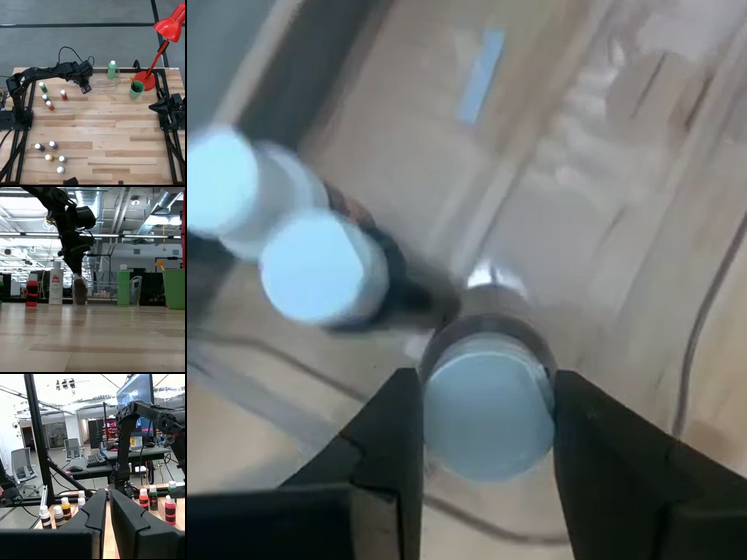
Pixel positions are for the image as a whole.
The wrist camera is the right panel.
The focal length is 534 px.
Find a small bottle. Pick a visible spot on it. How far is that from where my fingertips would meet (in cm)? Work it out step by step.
Where the fingertips would meet: at (508, 394), depth ≈ 11.0 cm
Small bottle: at (486, 403), depth ≈ 9.5 cm
Forward = object depth - fingertip depth = 9.5 - 11.0 = -1.5 cm
Right of the fingertips ≈ -0.5 cm
Down from the fingertips ≈ -0.1 cm
Distance = sqrt(forward^2 + right^2 + down^2) = sqrt((-1.5)^2 + (-0.5)^2 + (-0.1)^2) = 1.6 cm
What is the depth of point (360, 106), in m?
0.237
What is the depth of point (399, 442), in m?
0.073
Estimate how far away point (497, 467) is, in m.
0.097
